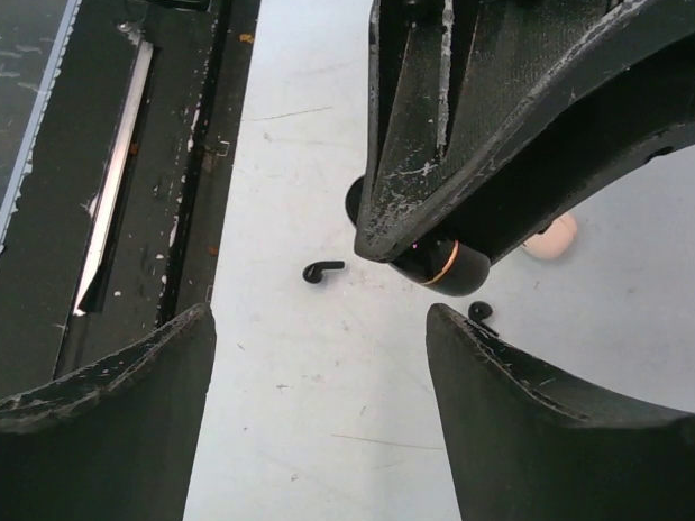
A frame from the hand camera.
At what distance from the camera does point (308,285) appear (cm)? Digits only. 35.5
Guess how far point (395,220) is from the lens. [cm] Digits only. 14.2
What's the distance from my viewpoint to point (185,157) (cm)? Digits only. 37.2
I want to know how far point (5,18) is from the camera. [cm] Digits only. 38.7
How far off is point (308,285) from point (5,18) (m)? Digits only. 0.344
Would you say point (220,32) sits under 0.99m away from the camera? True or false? True.
